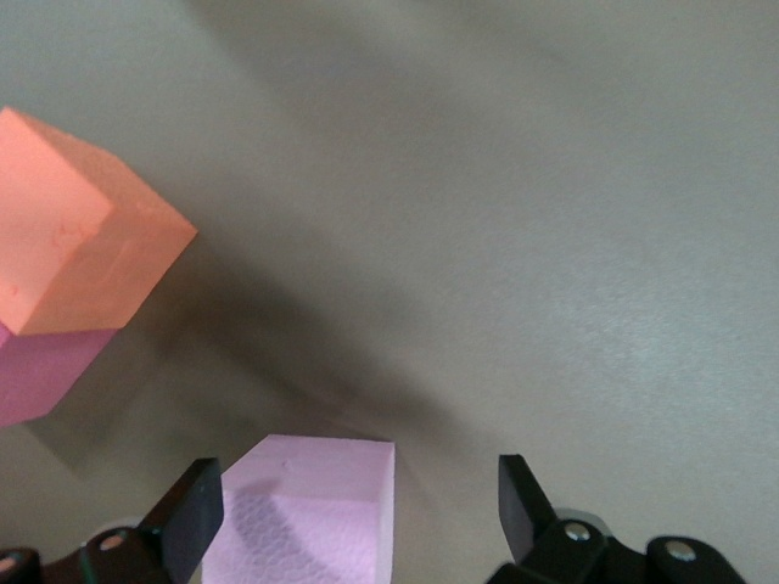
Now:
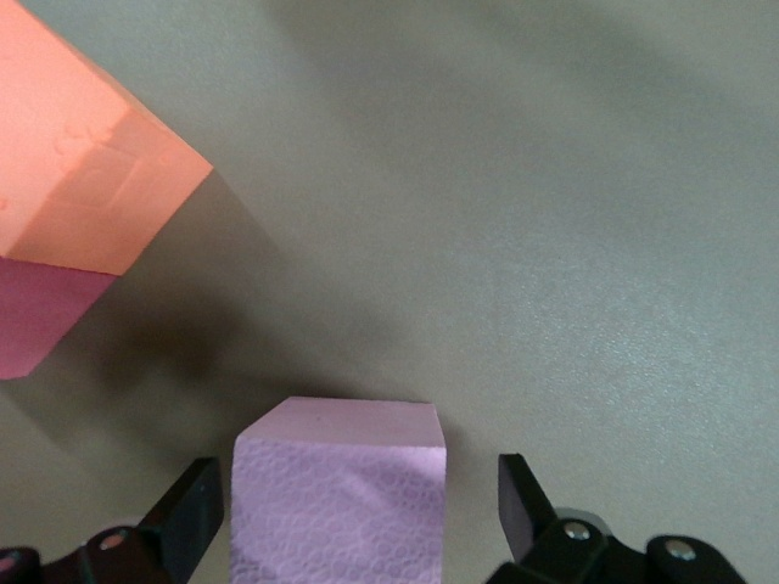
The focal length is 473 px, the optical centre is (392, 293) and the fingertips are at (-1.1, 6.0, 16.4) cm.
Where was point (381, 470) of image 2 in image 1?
[324, 519]
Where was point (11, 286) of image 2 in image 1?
[25, 353]
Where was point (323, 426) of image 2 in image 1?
[284, 473]
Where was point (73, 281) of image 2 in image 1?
[79, 340]
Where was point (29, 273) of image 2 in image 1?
[40, 341]
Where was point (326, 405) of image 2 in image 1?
[295, 446]
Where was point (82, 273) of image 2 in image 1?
[86, 333]
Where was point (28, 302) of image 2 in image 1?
[41, 362]
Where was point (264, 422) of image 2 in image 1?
[238, 468]
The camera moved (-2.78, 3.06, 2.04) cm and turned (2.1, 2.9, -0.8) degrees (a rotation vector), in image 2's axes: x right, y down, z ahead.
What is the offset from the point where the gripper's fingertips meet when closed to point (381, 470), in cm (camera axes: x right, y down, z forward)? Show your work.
Match in image 1: (324, 519)
Lens distortion: small
Without the rotation = (324, 519) rotated by (-2.1, -2.9, 0.8) degrees = (294, 542)
Disparity in x = 294 - 381 = -87 px
Pixels from centre = 294 - 392 = -98 px
Depth = (focal length * move right - pixels from centre * move ahead) / disparity = (473 * (-2.78) - (-98) * 2.04) / (-87) = (-1314.94 - (-199.92)) / (-87) = -1115.02 / (-87) = 12.8 cm
Right of the camera = (x - centre x) * depth / focal length = (381 - 392) * 12.8 / 473 = -0.3 cm
Down from the camera = (y - centre y) * depth / focal length = (470 - 293) * 12.8 / 473 = 4.8 cm
Offset = (right, down, depth) - fingertips = (-0.3, 4.8, 12.8) - (-1.1, 6.0, 16.4) = (0.8, -1.2, -3.6) cm
Between the fingers? maybe
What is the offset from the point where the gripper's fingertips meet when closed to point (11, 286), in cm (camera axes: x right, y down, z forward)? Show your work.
Match in image 1: (25, 353)
Lens distortion: small
Without the rotation = (25, 353) rotated by (-2.1, -2.9, 0.8) degrees = (-18, 368)
Disparity in y = 368 - 286 = 82 px
Pixels from centre = 368 - 293 = 75 px
Depth = (focal length * move down - pixels from centre * move ahead) / disparity = (473 * 3.06 - 75 * 2.04) / 82 = (1447.38 - 153) / 82 = 1294.38 / 82 = 15.8 cm
Right of the camera ≈ -12.9 cm
Down from the camera ≈ -0.3 cm
Offset = (right, down, depth) - fingertips = (-12.9, -0.3, 15.8) - (-1.1, 6.0, 16.4) = (-11.8, -6.3, -0.6) cm
Between the fingers? no
